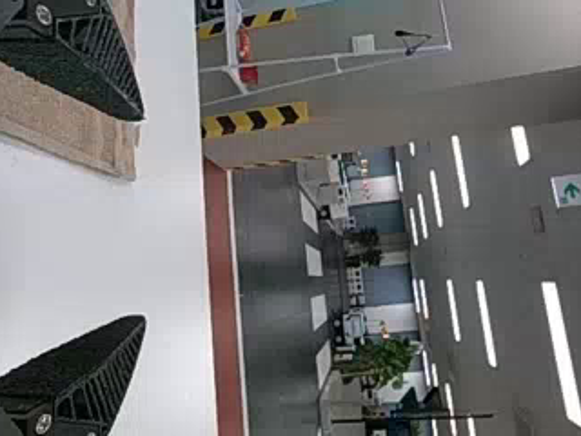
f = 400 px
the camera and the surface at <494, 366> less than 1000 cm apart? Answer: Yes.
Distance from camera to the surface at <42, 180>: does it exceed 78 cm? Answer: No.
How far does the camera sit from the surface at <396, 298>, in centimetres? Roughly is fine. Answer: 1095 cm.
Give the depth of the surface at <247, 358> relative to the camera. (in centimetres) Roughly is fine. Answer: 324 cm.
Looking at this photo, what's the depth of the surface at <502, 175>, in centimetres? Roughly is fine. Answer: 458 cm.
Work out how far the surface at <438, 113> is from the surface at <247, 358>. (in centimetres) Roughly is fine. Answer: 235 cm.
